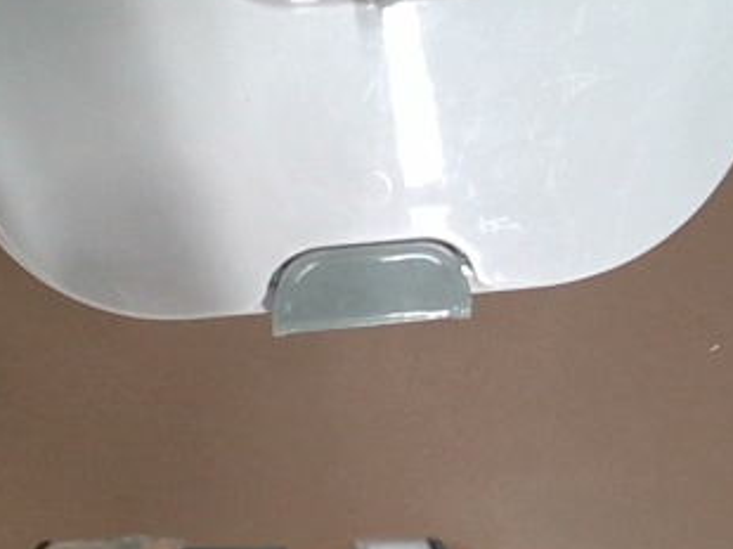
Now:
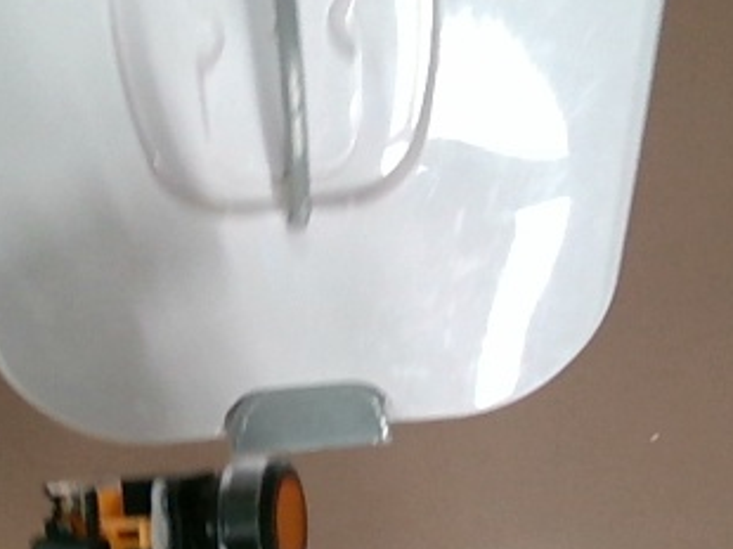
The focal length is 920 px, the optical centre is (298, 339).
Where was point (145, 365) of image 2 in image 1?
[170, 213]
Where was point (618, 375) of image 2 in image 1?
[681, 274]
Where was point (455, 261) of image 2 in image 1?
[568, 73]
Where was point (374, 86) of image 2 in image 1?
out of view
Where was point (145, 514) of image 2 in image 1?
moved
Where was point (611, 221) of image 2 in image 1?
out of view
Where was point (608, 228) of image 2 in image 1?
out of view
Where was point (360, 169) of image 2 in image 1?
out of view
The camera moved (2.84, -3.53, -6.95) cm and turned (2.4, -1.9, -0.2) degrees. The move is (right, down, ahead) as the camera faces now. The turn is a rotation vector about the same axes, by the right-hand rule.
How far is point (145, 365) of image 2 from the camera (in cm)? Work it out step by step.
In image 1: (170, 213)
Lens distortion: small
With the camera's turn undone = (170, 213) rotated by (-2.4, 1.9, 0.2) degrees = (202, 252)
Parallax in y = 252 − 365 = -113 px
Pixels from centre = 252 − 339 = -87 px
Depth = (focal length × move down − pixels from centre × move ahead) / parallax = (920 × (-3.53) − (-87) × (-6.95)) / (-113) = (-3247.6 − 604.65) / (-113) = -3852.25 / (-113) = 34.1 cm
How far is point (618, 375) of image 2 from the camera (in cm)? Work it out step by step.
In image 1: (681, 274)
Lens distortion: small
With the camera's turn undone = (681, 274) rotated by (-2.4, 1.9, 0.2) degrees = (717, 313)
Parallax in x = 717 − 618 = 99 px
Pixels from centre = 717 − 298 = 419 px
Depth = (focal length × move right − pixels from centre × move ahead) / parallax = (920 × 2.84 − 419 × (-6.95)) / 99 = (2612.8 − (-2912.05)) / 99 = 5524.85 / 99 = 55.8 cm
